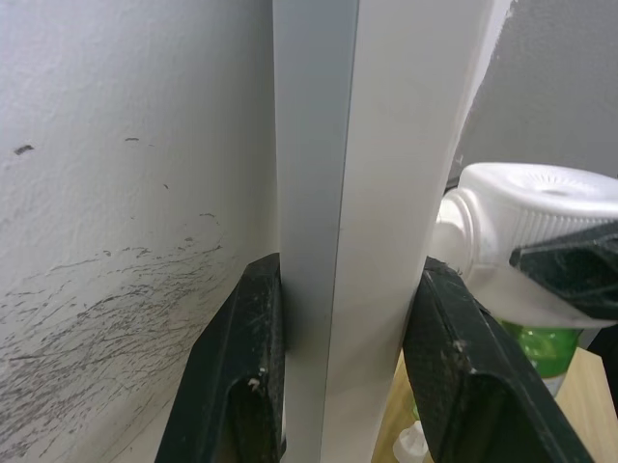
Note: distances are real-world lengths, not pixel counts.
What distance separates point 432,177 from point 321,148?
19 millimetres

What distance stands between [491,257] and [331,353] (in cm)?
6.2

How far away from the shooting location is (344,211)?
0.063 m

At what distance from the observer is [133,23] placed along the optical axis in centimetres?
8.8

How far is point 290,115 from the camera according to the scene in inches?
2.44

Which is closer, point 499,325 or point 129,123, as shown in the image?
point 499,325

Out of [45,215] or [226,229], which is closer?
[45,215]

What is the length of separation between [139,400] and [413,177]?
129 millimetres

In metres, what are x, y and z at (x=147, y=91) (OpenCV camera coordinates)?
(-0.042, -0.036, 0.097)

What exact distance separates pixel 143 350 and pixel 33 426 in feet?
0.115

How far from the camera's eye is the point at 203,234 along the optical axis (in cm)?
12.9

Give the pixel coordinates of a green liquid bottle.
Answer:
(541, 350)

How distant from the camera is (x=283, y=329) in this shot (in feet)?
0.262

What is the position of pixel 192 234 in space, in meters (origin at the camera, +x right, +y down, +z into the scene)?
(-0.039, 0.002, 0.126)

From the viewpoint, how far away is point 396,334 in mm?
79

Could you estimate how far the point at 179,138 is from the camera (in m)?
0.108

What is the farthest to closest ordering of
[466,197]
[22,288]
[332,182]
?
[466,197], [22,288], [332,182]

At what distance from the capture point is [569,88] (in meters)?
0.592
